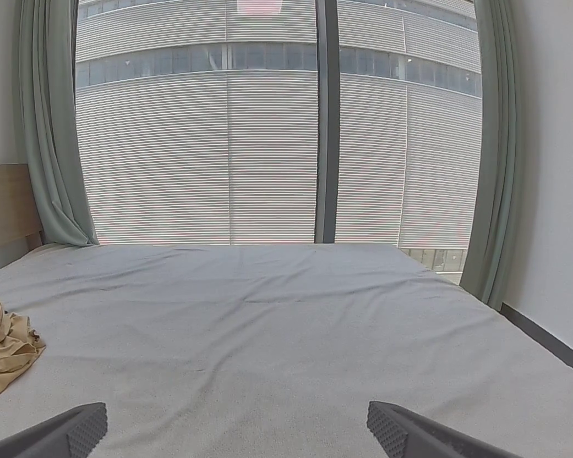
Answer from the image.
(1) closest to cam between the spot at (189,172) and the spot at (175,347)? Use a full sentence.
Solution: In the comparison between the spot at (189,172) and the spot at (175,347), the closer to the camera is the spot at (175,347).
(2) Quick one: depth of the spot at (230,348)? Use a full sentence.
Solution: From where the picture was taken, the spot at (230,348) is about 0.56 m away.
(3) What's the camera's distance to the spot at (59,77)? Use a full sentence.
Solution: The depth of the spot at (59,77) is 1.09 m.
(4) Depth of the spot at (418,242) from the viewer? Use a full sentence.
Solution: Relative to the camera, the spot at (418,242) sits at a depth of 1.65 m.
(5) Compute the depth of the spot at (229,174) in camera coordinates. Use a full sentence.
Solution: In this image, the depth of the spot at (229,174) is roughly 1.52 m.
(6) Depth to the spot at (136,50), please. Use a full sentence.
Solution: The spot at (136,50) lies at roughly 1.31 m from the camera.
(7) What's the spatial distance between the spot at (175,347) and the spot at (189,172)? Use a full sentence.
Solution: Going straight from the spot at (175,347) to the spot at (189,172) covers 1.13 m.
